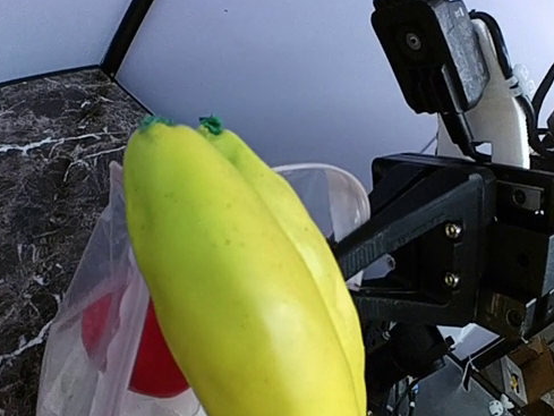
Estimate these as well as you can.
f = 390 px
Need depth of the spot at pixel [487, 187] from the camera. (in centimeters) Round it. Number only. 14
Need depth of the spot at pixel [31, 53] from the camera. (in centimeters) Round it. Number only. 54
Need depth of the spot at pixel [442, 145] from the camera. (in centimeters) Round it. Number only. 17
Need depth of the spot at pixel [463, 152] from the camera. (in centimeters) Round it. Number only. 16
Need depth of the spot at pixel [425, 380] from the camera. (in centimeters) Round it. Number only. 63
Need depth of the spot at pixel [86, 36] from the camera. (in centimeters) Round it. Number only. 64
